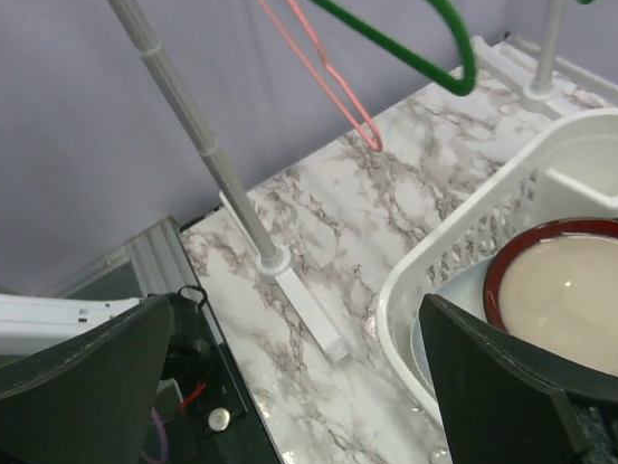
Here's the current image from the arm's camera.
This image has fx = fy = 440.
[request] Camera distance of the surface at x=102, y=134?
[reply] Close to 640 mm.
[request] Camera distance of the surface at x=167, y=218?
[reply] Close to 792 mm.
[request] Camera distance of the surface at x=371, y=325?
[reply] Close to 587 mm.
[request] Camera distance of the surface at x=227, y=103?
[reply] Close to 697 mm.
